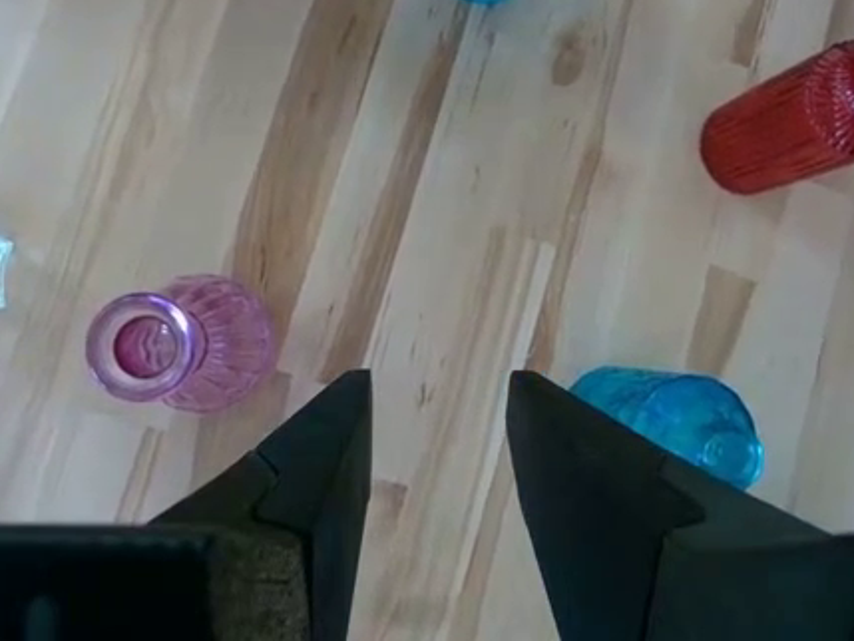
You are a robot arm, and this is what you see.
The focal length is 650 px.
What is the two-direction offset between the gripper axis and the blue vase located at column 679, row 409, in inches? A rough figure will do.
Right: 5 in, then down: 4 in

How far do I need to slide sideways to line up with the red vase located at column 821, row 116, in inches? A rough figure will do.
Right: 8 in

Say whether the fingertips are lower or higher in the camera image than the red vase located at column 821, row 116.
Lower

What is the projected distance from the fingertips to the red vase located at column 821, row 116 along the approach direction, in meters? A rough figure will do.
0.22 m

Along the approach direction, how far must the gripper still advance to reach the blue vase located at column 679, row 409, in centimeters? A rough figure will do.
15 cm

